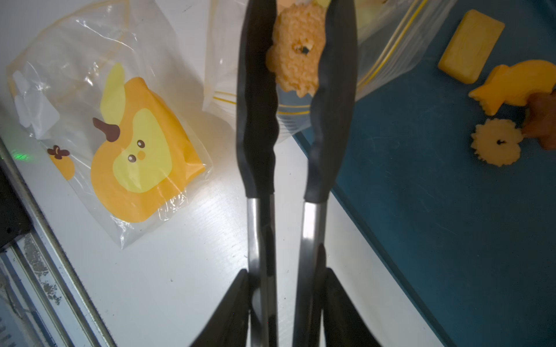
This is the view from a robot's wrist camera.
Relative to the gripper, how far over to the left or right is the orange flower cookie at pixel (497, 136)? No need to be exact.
The lateral move that lines the hand up with the orange flower cookie at pixel (497, 136) is 20 cm right.
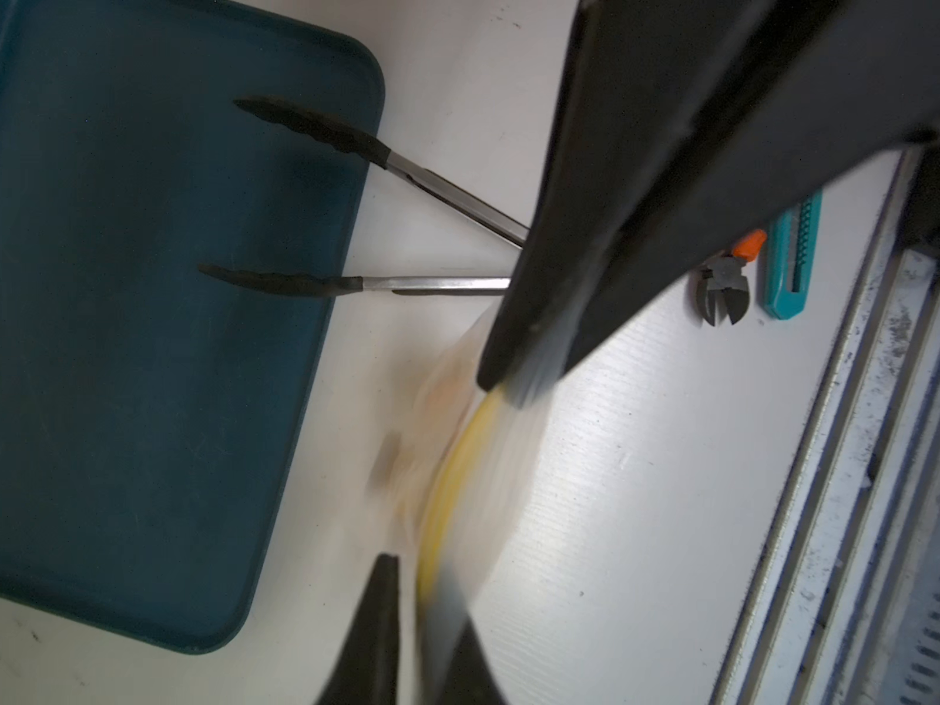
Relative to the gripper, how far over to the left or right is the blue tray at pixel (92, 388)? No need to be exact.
The lateral move that lines the hand up with the blue tray at pixel (92, 388) is 21 cm left.
